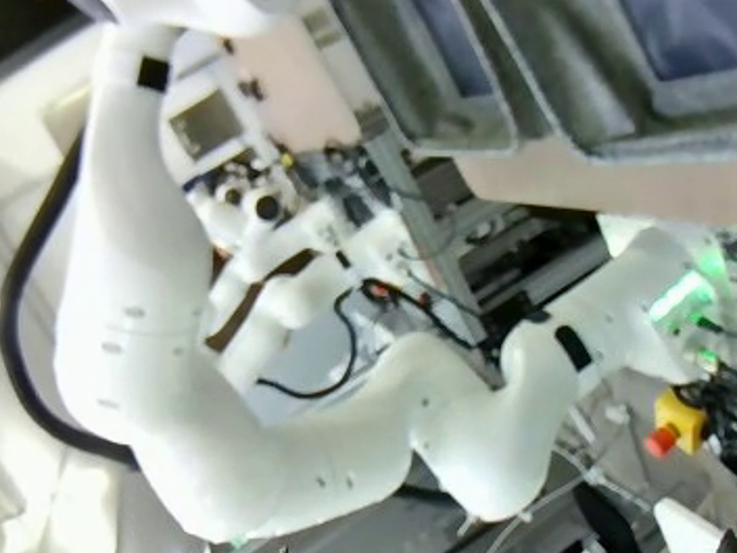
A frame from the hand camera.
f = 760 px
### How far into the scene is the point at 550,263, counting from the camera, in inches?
82.6 inches

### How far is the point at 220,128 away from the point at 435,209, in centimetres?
440.1 centimetres

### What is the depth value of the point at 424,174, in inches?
78.1 inches

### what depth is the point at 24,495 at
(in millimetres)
3287 millimetres

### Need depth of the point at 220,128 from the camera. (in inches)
237.0 inches

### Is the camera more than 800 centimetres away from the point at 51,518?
no

